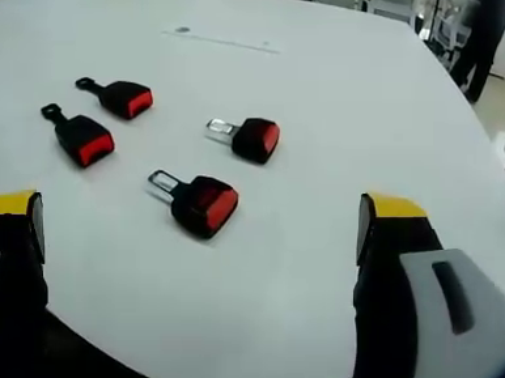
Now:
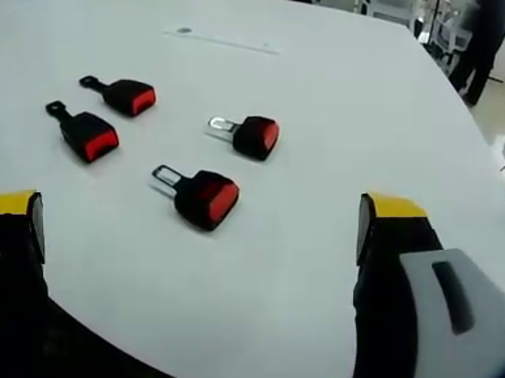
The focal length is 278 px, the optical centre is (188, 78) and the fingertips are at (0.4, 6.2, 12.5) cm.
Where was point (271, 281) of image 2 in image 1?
[270, 289]
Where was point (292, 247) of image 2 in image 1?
[292, 254]
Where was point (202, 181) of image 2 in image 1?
[199, 187]
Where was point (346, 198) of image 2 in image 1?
[345, 200]
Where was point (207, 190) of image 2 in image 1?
[205, 196]
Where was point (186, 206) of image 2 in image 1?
[183, 213]
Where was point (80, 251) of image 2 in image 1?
[78, 254]
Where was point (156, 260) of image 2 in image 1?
[152, 269]
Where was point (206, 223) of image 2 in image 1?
[203, 230]
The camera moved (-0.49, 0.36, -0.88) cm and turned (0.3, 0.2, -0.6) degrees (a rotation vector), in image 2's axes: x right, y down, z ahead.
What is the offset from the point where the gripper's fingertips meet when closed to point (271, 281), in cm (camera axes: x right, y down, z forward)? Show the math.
Match in image 1: (270, 289)
Lens distortion: too large to triangulate
Depth by eye ~ 18.3 cm
Right of the camera ~ 7.1 cm
Down from the camera ~ 17.5 cm
Offset = (right, down, depth) - fingertips = (7.1, 17.5, 18.3) - (0.4, 6.2, 12.5) = (6.7, 11.3, 5.8) cm
Would the fingertips close on that exact spot? no
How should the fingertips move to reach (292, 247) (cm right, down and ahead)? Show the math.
Match in image 1: (292, 254)
Lens distortion: too large to triangulate
Depth by eye ~ 21.3 cm
Right of the camera ~ 9.8 cm
Down from the camera ~ 16.1 cm
Offset = (right, down, depth) - fingertips = (9.8, 16.1, 21.3) - (0.4, 6.2, 12.5) = (9.4, 9.9, 8.8) cm
Would the fingertips close on that exact spot? no
